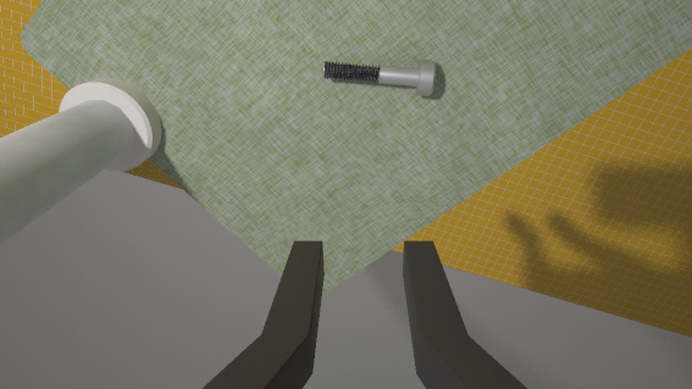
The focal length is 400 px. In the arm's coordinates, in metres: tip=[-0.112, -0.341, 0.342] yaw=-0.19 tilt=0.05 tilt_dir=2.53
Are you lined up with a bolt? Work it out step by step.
Bolt: pixel (387, 74)
Where the gripper would land: (375, 67)
Error right in the image ≈ 0.010 m
Error up in the image ≈ -0.004 m
Image right, in the arm's axes = (cos(yaw), sin(yaw)) = (cos(-0.19), sin(-0.19)) = (0.982, -0.189)
Image up, in the arm's axes = (-sin(yaw), cos(yaw)) = (0.189, 0.982)
Move = error right × image right + error up × image up = 0.010 × (0.982, -0.189) + (-0.004) × (0.189, 0.982) = (0.009, -0.006) m
Goal = tip + move = (-0.112, -0.341) + (0.009, -0.006) = (-0.103, -0.347) m
Distance to move = √(0.009² + (-0.006)²) = 0.011 m
Lined up (within 0.02 m)? 0.011 < 0.02, so yes
